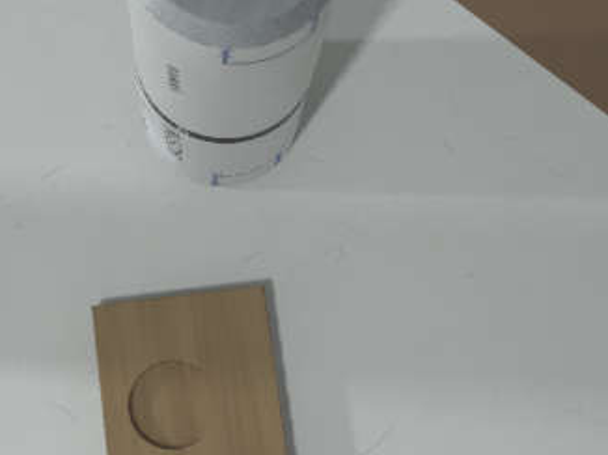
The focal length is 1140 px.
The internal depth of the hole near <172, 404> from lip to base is 0.5 cm.
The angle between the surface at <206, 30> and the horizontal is 45°.
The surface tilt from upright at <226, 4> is 90°.
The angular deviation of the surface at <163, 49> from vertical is 0°.
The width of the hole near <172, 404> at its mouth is 2.8 cm.
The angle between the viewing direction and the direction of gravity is 14°.
